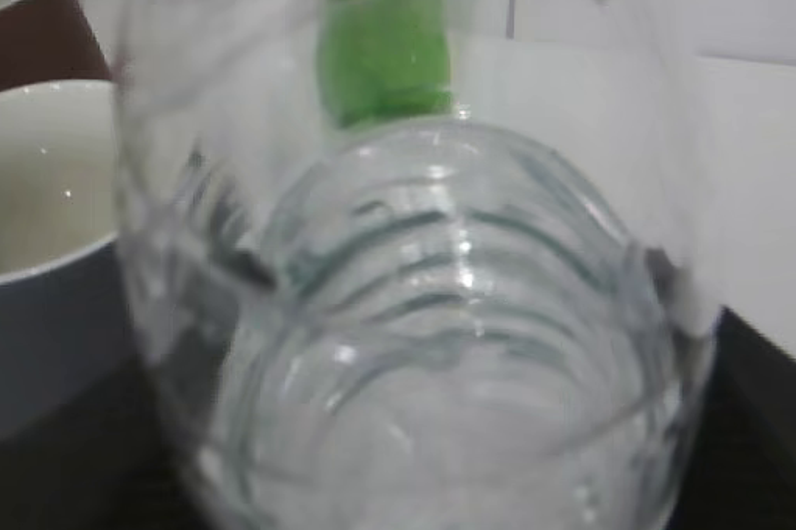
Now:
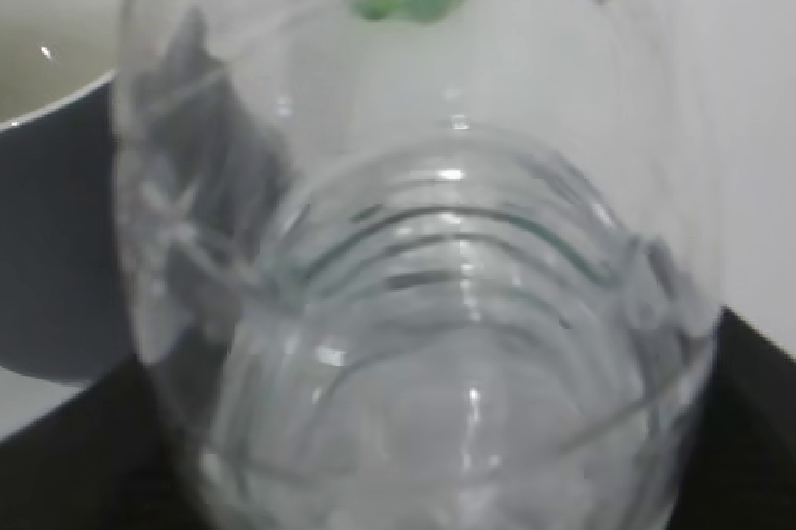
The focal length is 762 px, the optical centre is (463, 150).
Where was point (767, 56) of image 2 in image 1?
[701, 199]
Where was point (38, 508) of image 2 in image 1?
on the gripper
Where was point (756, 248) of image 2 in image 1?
hidden
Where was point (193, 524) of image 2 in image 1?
on the gripper
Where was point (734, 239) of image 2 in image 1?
hidden
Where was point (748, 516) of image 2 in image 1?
on the gripper
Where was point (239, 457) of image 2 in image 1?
on the gripper
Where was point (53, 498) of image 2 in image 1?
on the gripper
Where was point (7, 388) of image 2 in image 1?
out of view
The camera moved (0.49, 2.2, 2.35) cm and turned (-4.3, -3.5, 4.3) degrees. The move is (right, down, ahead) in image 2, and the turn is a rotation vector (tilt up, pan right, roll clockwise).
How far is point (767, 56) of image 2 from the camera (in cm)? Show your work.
In image 1: (701, 199)
Lens distortion: small
With the camera's turn undone = (701, 199) rotated by (4.3, 3.5, -4.3) degrees = (754, 122)
Shift in y = 122 - 56 = 66 px
Pixels from centre = 122 - 150 = -28 px
Depth = (focal length * move down - pixels from centre * move ahead) / shift = (762 * 2.2 - (-28) * 2.35) / 66 = (1676.4 - (-65.8)) / 66 = 1742.2 / 66 = 26.4 cm
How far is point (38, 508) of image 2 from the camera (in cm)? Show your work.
In image 1: it moves with the camera, so can't triangulate
Depth by eye ≈ 6.0 cm
